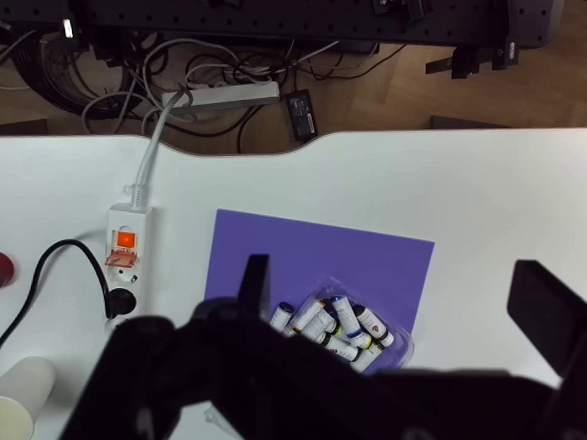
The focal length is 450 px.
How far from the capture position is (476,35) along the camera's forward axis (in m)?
0.557

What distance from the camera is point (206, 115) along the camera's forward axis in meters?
1.288

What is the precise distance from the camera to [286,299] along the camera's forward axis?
0.671 metres

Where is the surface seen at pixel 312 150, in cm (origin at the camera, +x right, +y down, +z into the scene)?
(2.7, -9.6, 61.6)

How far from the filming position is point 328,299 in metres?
0.665

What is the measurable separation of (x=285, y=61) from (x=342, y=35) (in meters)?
0.735

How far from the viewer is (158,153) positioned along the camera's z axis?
601 mm

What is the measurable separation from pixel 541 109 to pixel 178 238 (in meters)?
1.259

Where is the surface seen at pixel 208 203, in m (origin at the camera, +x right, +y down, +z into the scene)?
(-0.116, -0.022, 0.623)

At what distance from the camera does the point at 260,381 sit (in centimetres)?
9.5

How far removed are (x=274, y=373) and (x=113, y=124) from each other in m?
1.314

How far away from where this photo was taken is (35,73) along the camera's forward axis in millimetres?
1207

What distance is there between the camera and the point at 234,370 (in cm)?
11.1

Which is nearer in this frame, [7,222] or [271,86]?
[7,222]

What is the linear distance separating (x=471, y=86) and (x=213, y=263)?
107.2 centimetres

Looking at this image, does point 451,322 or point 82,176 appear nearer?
point 82,176

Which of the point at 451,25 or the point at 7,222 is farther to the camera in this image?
the point at 7,222
